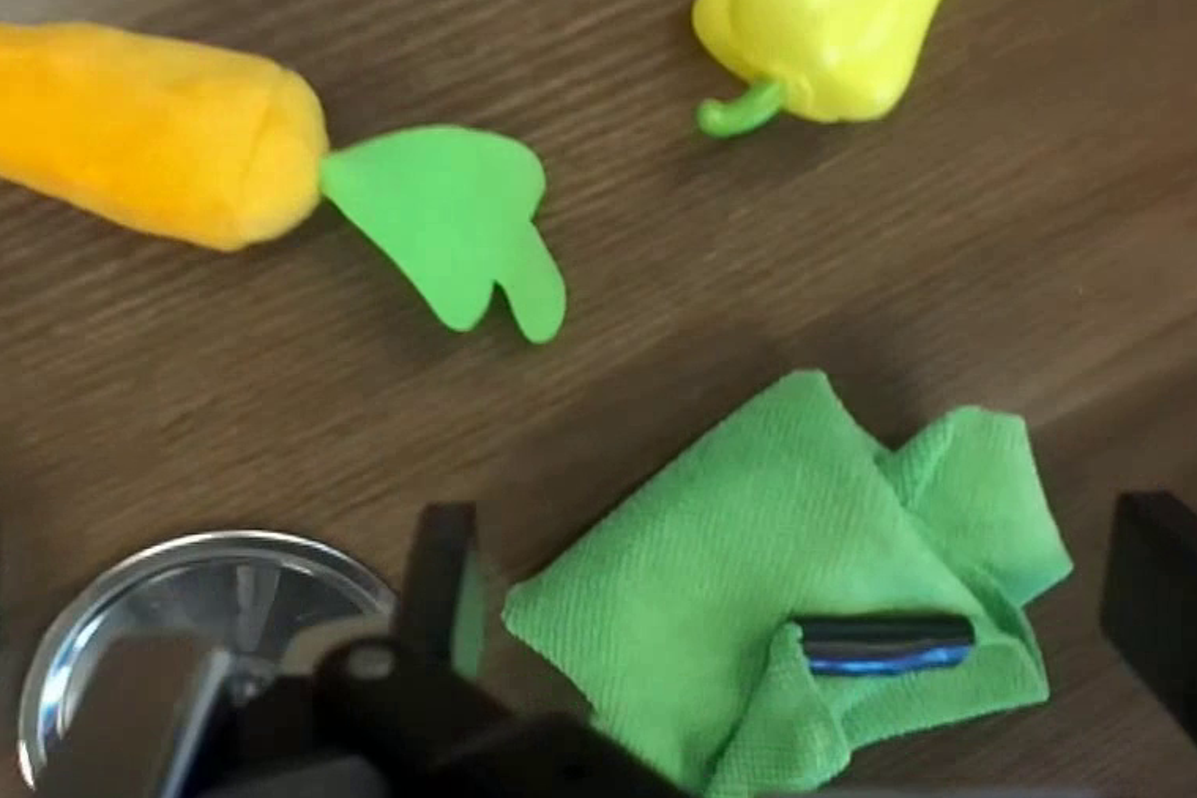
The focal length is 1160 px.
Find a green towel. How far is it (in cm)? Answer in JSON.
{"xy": [795, 519], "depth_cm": 27.4}
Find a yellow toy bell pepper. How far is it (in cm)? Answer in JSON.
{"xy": [816, 3], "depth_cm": 24.0}
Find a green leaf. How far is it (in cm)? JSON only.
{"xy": [437, 188], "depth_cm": 24.5}
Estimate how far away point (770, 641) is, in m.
0.280
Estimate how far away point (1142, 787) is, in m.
0.360
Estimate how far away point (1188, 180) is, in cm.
31.1
